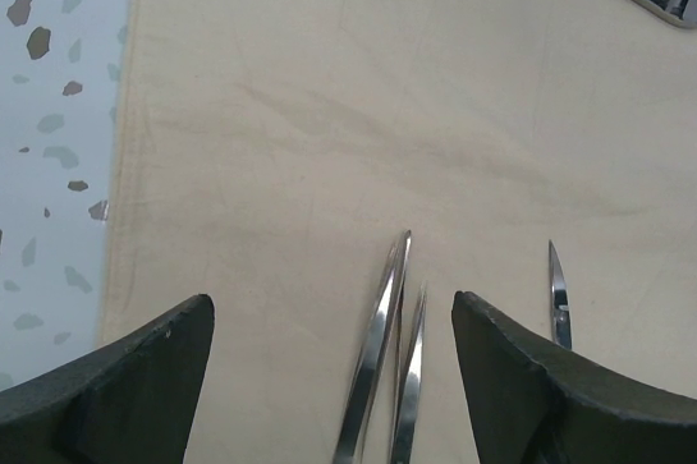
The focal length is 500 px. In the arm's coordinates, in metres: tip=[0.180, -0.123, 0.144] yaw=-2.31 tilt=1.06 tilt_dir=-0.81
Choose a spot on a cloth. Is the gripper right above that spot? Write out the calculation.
Cloth: at (348, 78)
Where the gripper would land: (311, 316)
Offset right in the image: about 0.019 m
Offset up in the image: about 0.143 m
Image right, in the arm's axes = (cos(yaw), sin(yaw)) = (cos(-2.31), sin(-2.31)) = (-0.674, -0.739)
Image up, in the arm's axes = (-sin(yaw), cos(yaw)) = (0.739, -0.674)
Move = offset right * image right + offset up * image up = 0.019 * (-0.674, -0.739) + 0.143 * (0.739, -0.674) = (0.093, -0.110) m
Goal = tip + move = (0.180, -0.123) + (0.093, -0.110) = (0.273, -0.233) m
Length of the move = sqrt(0.093^2 + (-0.110)^2) = 0.144 m
Lined up (within 0.02 m)? 0.144 >= 0.02, so no
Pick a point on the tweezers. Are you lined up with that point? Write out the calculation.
Tweezers: at (391, 288)
Where the gripper would land: (311, 316)
Offset right in the image: about 0.045 m
Offset up in the image: about 0.016 m
Image right, in the arm's axes = (cos(yaw), sin(yaw)) = (cos(-2.31), sin(-2.31)) = (-0.674, -0.739)
Image up, in the arm's axes = (-sin(yaw), cos(yaw)) = (0.739, -0.674)
Move = offset right * image right + offset up * image up = 0.045 * (-0.674, -0.739) + 0.016 * (0.739, -0.674) = (-0.019, -0.044) m
Goal = tip + move = (0.180, -0.123) + (-0.019, -0.044) = (0.161, -0.167) m
Length of the move = sqrt((-0.019)^2 + (-0.044)^2) = 0.048 m
Lined up (within 0.02 m)? 0.048 >= 0.02, so no
